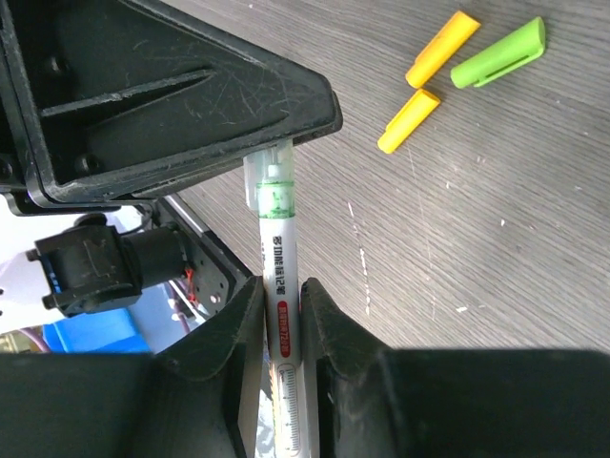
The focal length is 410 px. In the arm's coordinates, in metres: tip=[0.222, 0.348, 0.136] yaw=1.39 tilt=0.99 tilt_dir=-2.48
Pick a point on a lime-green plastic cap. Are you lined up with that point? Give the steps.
Lime-green plastic cap: pixel (518, 50)
Going straight down, the gripper lands at: (452, 224)
Error right in the image ≈ 0.028 m
Error up in the image ≈ 0.086 m
Image right, in the arm's axes = (cos(yaw), sin(yaw)) = (cos(1.39), sin(1.39)) = (0.180, 0.984)
Image up, in the arm's axes = (-sin(yaw), cos(yaw)) = (-0.984, 0.180)
Move = error right · image right + error up · image up = 0.028 · (0.180, 0.984) + 0.086 · (-0.984, 0.180) = (-0.080, 0.043) m
New position = tip + move = (0.222, 0.348) + (-0.080, 0.043) = (0.142, 0.391) m
Distance to move = √((-0.080)² + 0.043²) = 0.091 m
Lined up (within 0.02 m)? 0.091 ≥ 0.02, so no
